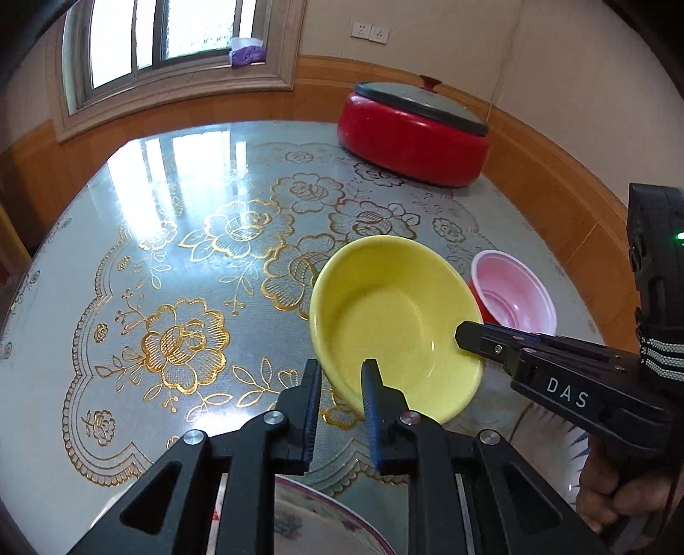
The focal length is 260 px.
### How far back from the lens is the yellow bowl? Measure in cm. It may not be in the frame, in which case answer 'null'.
18.4cm

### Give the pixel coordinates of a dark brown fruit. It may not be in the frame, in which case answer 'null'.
null

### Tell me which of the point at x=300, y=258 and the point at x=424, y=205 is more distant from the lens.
The point at x=424, y=205

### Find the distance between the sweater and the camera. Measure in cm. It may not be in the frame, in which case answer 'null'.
null

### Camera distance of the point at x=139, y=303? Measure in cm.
20.8cm

